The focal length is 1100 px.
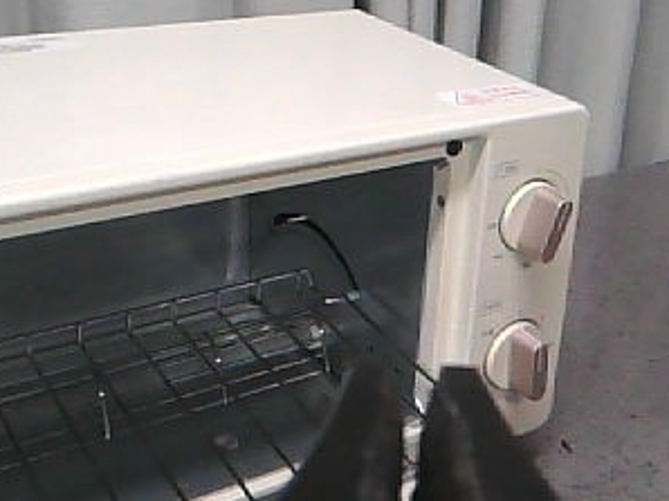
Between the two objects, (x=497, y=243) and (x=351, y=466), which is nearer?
(x=351, y=466)

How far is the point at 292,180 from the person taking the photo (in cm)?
43.6

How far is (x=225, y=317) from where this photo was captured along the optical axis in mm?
630

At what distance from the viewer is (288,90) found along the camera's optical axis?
0.498m

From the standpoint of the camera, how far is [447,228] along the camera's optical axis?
19.49 inches

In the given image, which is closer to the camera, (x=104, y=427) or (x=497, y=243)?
(x=497, y=243)

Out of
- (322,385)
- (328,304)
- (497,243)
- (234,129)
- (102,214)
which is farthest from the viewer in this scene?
(328,304)

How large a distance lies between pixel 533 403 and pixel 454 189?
130 millimetres

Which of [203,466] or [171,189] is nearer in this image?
[171,189]

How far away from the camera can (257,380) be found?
0.581 metres

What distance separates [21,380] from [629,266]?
44.3cm

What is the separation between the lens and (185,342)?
606 mm

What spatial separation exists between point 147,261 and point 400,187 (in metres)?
0.162

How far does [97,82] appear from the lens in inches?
19.54

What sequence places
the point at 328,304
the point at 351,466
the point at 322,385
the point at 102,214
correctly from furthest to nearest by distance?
1. the point at 328,304
2. the point at 322,385
3. the point at 102,214
4. the point at 351,466

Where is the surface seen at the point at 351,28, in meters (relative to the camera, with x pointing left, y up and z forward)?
(-0.009, 0.125, 0.613)

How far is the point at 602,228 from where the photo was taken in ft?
2.841

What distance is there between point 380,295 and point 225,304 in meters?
0.107

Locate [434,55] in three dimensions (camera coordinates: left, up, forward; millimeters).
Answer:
(-52, 101, 565)

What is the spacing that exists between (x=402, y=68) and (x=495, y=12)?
1.284ft

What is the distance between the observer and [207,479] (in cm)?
50.7

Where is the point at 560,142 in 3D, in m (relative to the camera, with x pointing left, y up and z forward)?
(-0.101, 0.048, 0.488)

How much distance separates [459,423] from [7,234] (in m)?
0.315
